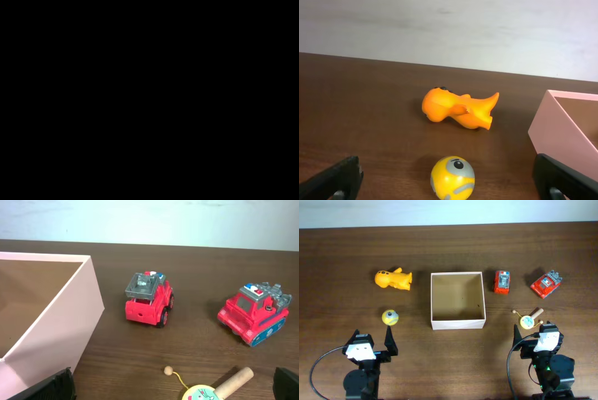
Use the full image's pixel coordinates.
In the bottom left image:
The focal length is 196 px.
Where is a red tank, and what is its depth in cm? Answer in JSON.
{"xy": [256, 313], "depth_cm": 26.5}
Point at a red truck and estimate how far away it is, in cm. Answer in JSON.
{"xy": [150, 299], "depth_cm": 27.5}
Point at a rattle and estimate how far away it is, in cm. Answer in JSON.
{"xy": [209, 398], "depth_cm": 22.2}
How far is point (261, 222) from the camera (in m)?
0.531
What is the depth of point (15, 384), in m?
0.173
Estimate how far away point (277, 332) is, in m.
0.318
